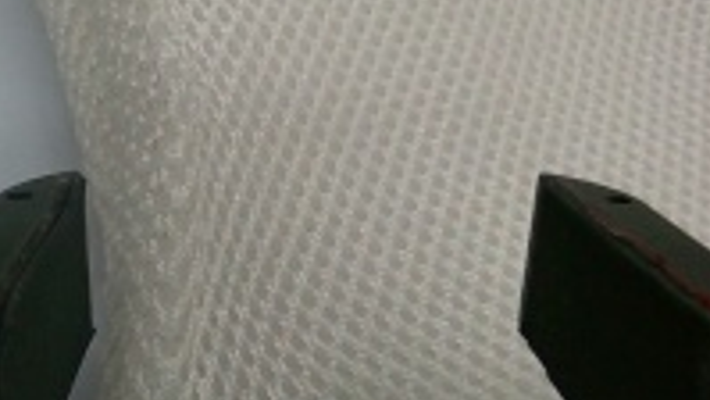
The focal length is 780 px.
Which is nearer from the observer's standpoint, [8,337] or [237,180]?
[8,337]

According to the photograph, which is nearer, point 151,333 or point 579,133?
point 151,333

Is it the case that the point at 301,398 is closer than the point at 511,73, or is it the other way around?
the point at 301,398

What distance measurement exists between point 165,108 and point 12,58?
0.037 m

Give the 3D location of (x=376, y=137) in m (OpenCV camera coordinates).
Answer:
(0.004, -0.012, 0.153)

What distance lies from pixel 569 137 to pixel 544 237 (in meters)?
0.074

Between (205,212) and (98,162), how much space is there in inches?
0.78

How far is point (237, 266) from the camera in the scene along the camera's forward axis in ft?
0.414

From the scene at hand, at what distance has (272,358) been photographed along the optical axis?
0.120 m

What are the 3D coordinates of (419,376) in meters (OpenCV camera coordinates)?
(0.010, 0.028, 0.127)

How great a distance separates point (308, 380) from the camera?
0.120m

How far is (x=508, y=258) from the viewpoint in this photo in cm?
14.7

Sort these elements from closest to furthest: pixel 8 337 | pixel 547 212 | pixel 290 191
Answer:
1. pixel 8 337
2. pixel 547 212
3. pixel 290 191

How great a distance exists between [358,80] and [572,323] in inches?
3.09

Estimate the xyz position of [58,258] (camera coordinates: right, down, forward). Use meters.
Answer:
(-0.033, 0.007, 0.083)

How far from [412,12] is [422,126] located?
0.029m

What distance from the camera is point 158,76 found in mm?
129

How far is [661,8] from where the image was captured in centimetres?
19.4

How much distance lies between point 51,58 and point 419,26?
0.255 feet

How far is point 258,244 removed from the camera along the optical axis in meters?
0.130

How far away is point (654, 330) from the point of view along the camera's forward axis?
8.2 cm

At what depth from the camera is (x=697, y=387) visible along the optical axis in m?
0.076

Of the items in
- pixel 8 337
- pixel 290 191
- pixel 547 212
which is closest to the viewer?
pixel 8 337
